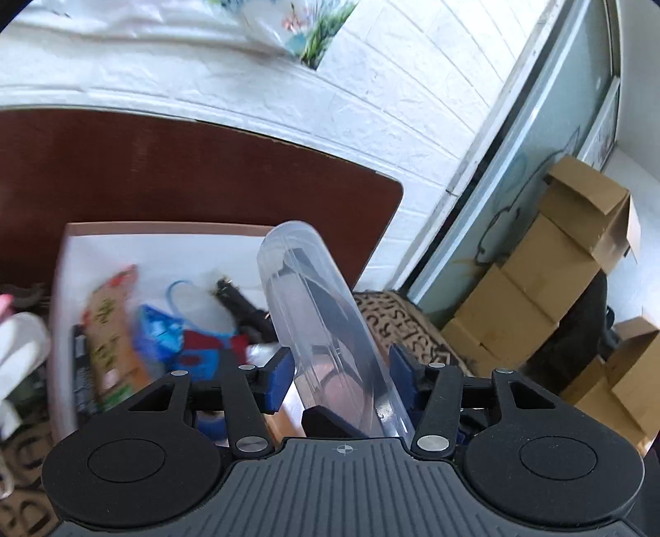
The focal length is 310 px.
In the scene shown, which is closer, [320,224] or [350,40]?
[350,40]

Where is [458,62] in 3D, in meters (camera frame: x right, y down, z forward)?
(0.208, -0.389, 0.419)

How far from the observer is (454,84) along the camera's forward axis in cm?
45.4

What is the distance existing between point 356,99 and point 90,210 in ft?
1.20

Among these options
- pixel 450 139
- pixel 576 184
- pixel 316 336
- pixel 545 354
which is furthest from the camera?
pixel 545 354

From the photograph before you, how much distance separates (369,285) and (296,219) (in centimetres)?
36.7

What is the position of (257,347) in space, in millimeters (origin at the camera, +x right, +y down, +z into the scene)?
(-85, 68, 300)

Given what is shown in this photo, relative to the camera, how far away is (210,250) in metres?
0.35

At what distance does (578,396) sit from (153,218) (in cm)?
140.2

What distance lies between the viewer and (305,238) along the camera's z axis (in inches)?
6.45

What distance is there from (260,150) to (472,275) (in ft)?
3.37

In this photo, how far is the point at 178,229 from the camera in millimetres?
307

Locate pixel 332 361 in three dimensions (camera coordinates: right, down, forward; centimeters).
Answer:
(-0.4, 3.7, 13.9)

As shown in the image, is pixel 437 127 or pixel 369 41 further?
pixel 437 127

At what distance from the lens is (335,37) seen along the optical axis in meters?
0.29

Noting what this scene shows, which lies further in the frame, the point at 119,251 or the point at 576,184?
the point at 576,184

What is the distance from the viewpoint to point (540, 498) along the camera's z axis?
3.7 cm

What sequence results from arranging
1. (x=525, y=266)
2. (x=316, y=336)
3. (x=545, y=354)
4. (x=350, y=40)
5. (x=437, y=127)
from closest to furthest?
(x=316, y=336), (x=350, y=40), (x=437, y=127), (x=525, y=266), (x=545, y=354)

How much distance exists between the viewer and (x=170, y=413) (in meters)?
0.07

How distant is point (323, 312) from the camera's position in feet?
0.49

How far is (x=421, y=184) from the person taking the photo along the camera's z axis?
0.60 m

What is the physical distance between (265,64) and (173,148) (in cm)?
14.0

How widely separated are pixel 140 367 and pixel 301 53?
323 millimetres
